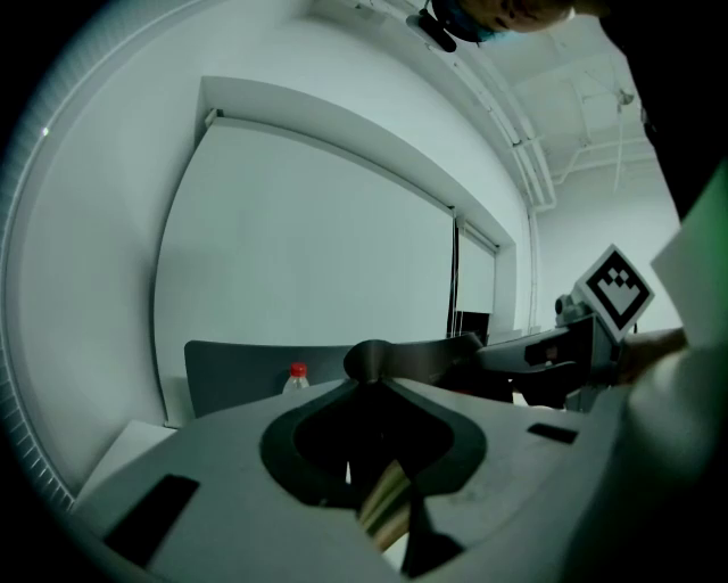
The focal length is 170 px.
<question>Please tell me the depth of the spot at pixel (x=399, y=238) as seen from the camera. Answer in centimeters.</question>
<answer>Roughly 73.9 cm.</answer>
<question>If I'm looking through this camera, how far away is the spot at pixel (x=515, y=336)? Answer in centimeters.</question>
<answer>It's about 101.9 cm away.</answer>
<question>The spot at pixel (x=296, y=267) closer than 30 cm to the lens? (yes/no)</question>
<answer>No.</answer>
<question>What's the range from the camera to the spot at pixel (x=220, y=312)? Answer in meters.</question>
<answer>Somewhere near 0.411 m.</answer>
